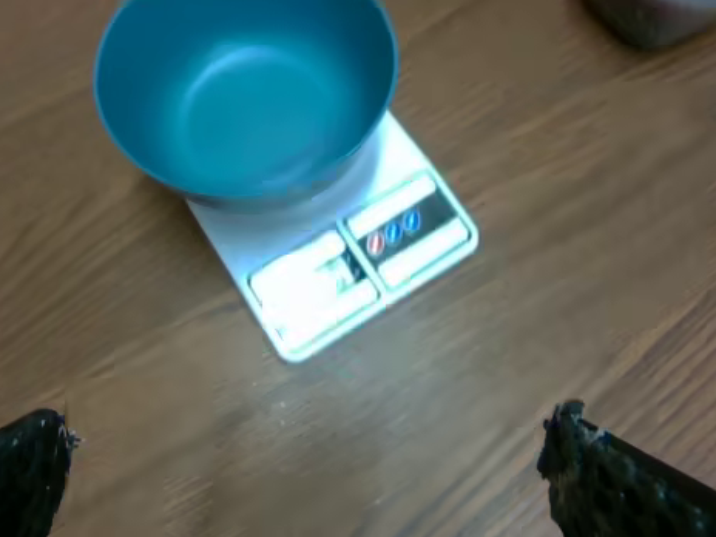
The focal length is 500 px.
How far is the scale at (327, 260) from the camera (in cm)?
33.3
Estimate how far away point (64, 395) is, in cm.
32.2
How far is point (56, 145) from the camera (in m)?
0.381
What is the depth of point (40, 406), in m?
0.320
